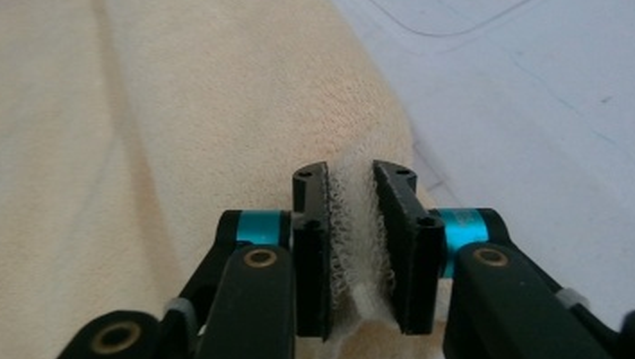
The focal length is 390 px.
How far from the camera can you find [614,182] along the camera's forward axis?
13.7cm

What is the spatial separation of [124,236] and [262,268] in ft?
0.399

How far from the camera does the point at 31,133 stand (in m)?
0.203

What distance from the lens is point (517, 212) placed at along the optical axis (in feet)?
0.455

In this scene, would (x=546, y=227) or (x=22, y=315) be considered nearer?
(x=546, y=227)

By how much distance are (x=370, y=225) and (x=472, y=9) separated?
13.3 centimetres

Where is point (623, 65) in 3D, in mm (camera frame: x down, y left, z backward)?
(-45, -121, -156)

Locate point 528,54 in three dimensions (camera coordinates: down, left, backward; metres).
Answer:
(-0.053, -0.089, -0.166)

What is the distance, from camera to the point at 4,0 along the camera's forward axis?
0.269m

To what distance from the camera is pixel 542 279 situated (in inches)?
2.71

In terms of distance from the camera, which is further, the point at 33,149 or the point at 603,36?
the point at 33,149

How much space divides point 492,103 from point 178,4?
0.170 meters

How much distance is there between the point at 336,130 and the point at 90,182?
11.9 cm

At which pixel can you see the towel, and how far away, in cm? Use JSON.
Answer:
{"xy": [108, 146], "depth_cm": 18.8}

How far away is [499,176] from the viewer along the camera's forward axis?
0.477 feet

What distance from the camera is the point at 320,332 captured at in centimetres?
8.0

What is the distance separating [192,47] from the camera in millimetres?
194

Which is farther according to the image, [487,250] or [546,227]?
[546,227]
